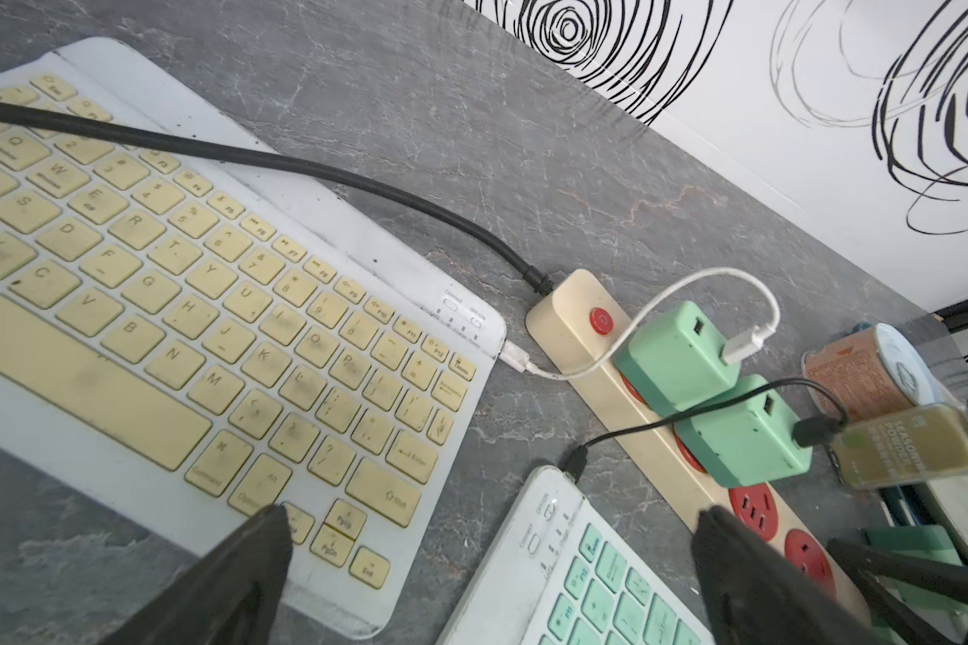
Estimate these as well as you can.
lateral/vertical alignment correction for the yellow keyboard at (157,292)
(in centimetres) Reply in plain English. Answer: Pointing the fingers straight at the yellow keyboard at (157,292) calls for a shift of 13.4 cm to the left and 0.8 cm up.
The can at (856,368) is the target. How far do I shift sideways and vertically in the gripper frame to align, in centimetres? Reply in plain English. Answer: To line the gripper up with the can at (856,368) in its own frame, it should move 29.8 cm to the right and 12.8 cm down.
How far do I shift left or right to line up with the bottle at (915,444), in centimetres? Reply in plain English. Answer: To line the gripper up with the bottle at (915,444), it needs to move 29.8 cm to the right.
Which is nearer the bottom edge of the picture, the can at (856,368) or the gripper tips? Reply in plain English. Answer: The gripper tips are nearer the bottom of the picture than the can at (856,368).
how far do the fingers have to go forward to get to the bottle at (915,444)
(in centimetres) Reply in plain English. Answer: For the fingertips to be even with the bottle at (915,444), the arm must advance 15.4 cm.
